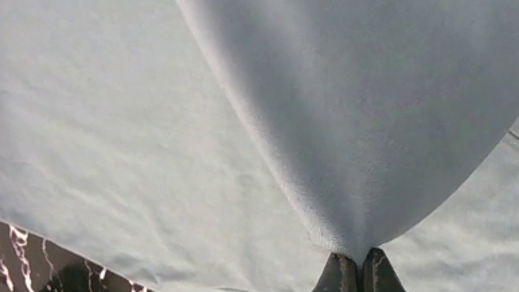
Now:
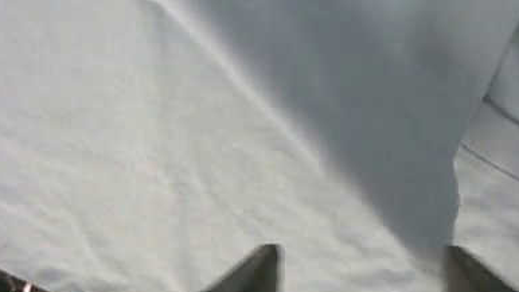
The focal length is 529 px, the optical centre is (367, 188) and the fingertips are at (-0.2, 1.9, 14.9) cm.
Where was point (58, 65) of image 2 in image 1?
[134, 65]
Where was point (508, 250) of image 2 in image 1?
out of view
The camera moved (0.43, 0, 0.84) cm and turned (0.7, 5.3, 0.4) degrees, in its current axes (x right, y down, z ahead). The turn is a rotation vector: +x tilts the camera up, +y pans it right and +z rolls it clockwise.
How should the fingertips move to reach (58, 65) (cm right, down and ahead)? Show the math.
Match in image 1: (134, 65)
Lens distortion: small, but the shift is too small to rely on once the turn is undone
Depth by eye ≈ 30.5 cm
Right of the camera ≈ -18.0 cm
Down from the camera ≈ -7.2 cm
From the fingertips = (right, down, depth) - fingertips = (-18.0, -7.2, 30.5) - (-0.2, 1.9, 14.9) = (-17.8, -9.1, 15.6) cm
Between the fingers? no
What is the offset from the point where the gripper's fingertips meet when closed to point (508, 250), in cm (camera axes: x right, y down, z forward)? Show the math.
Match in image 1: out of view, so can't triangulate
Depth by eye ≈ 24.5 cm
Right of the camera = (x - centre x) × depth / focal length = (508 - 367) × 24.5 / 529 = 6.5 cm
Down from the camera = (y - centre y) × depth / focal length = (250 - 188) × 24.5 / 529 = 2.9 cm
From the fingertips = (right, down, depth) - fingertips = (6.5, 2.9, 24.5) - (-0.2, 1.9, 14.9) = (6.7, 1.0, 9.6) cm
Between the fingers? no
